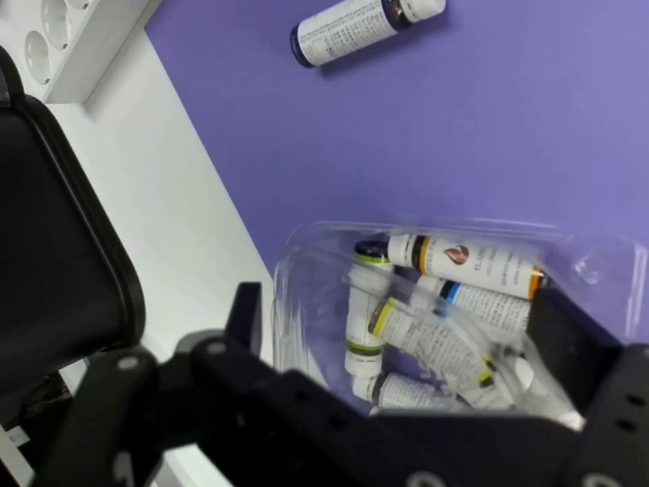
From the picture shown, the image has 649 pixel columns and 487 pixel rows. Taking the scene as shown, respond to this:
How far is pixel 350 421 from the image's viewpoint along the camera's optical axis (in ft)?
0.279

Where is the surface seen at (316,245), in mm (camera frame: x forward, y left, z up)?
(322, 5, -1)

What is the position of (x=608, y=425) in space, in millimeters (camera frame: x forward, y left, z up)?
(87, -48, -31)

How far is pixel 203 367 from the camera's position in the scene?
0.352 ft

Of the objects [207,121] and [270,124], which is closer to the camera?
[270,124]

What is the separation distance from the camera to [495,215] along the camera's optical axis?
25.4cm

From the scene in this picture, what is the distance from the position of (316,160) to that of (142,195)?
18.8cm

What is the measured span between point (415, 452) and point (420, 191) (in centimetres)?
20.9

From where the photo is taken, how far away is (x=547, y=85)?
8.87 inches

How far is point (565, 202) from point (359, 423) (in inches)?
7.46

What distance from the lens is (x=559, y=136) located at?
22.8 centimetres

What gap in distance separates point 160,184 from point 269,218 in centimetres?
11.6

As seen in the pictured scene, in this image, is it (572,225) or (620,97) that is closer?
(620,97)

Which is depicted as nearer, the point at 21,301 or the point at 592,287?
the point at 592,287

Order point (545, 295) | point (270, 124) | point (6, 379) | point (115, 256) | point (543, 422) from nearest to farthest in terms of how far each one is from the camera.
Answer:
point (543, 422) < point (545, 295) < point (270, 124) < point (6, 379) < point (115, 256)

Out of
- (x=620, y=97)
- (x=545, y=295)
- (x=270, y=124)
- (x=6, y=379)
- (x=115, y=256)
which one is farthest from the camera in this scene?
(x=115, y=256)

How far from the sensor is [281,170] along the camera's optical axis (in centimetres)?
32.3

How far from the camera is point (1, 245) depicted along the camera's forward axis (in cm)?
40.4

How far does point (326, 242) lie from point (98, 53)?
0.230 meters

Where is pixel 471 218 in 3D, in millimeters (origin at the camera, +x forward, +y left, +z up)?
(261, -76, 13)

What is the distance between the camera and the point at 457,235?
10.08 inches

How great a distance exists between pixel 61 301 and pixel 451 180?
1.131 ft

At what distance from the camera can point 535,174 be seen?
0.781ft
